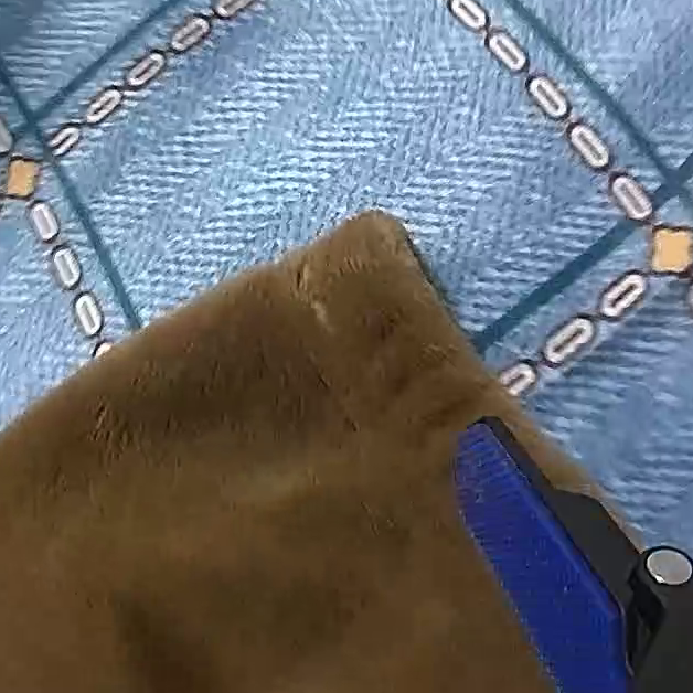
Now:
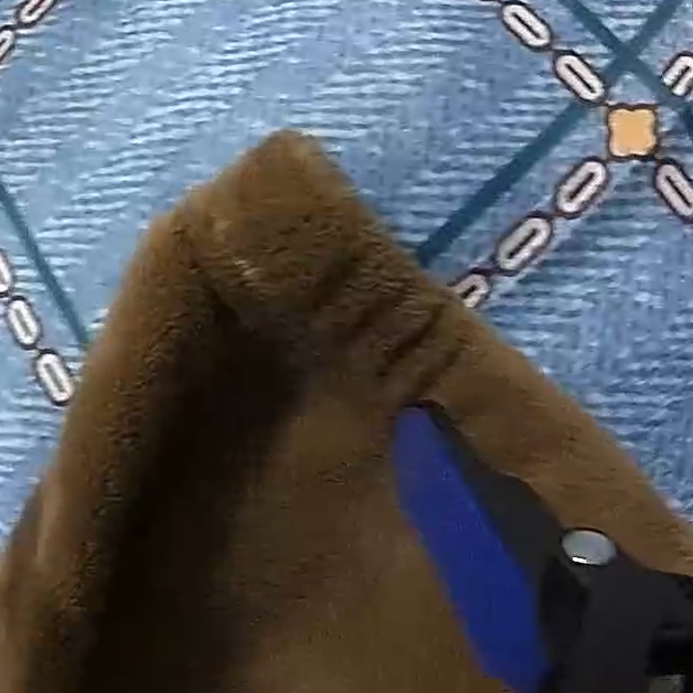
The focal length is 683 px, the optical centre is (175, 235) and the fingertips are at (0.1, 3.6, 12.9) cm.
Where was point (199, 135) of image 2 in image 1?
[287, 213]
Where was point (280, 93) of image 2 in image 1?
[366, 185]
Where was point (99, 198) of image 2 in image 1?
[191, 260]
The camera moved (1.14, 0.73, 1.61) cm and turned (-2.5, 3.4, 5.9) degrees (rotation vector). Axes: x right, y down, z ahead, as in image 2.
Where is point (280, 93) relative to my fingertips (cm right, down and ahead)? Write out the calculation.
Same point in image 1: (366, 185)
Lens distortion: small
With the camera's turn undone = (366, 185) rotated by (2.5, -3.4, -5.9) degrees = (316, 139)
Shift in y = 139 − 93 = 46 px
Pixels from centre = 139 − 235 = -96 px
Depth = (focal length × move down − pixels from centre × move ahead) ÷ shift = (683 × 0.73 − (-96) × 1.61) ÷ 46 = (498.59 − (-154.56)) ÷ 46 = 653.15 ÷ 46 = 14.2 cm
Right of the camera = (x − centre x) × depth ÷ focal length = (280 − 175) × 14.2 ÷ 683 = 2.2 cm
Down from the camera = (y − centre y) × depth ÷ focal length = (93 − 235) × 14.2 ÷ 683 = -3.0 cm
From the fingertips = (right, down, depth) − fingertips = (2.2, -3.0, 14.2) − (0.1, 3.6, 12.9) = (2.1, -6.6, 1.3) cm
Would the fingertips close on that exact spot? no
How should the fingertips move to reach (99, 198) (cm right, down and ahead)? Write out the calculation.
Same point in image 1: (191, 260)
Lens distortion: small
With the camera's turn undone = (191, 260) rotated by (2.5, -3.4, -5.9) degrees = (151, 231)
Shift in x = 151 − 99 = 52 px
Pixels from centre = 151 − 175 = -24 px
Depth = (focal length × move right − pixels from centre × move ahead) ÷ shift = (683 × 1.14 − (-24) × 1.61) ÷ 52 = (778.62 − (-38.64)) ÷ 52 = 817.26 ÷ 52 = 15.7 cm
Right of the camera = (x − centre x) × depth ÷ focal length = (99 − 175) × 15.7 ÷ 683 = -1.7 cm
Down from the camera = (y − centre y) × depth ÷ focal length = (198 − 235) × 15.7 ÷ 683 = -0.9 cm
From the fingertips = (right, down, depth) − fingertips = (-1.7, -0.9, 15.7) − (0.1, 3.6, 12.9) = (-1.8, -4.5, 2.8) cm
Would the fingertips close on that exact spot? no
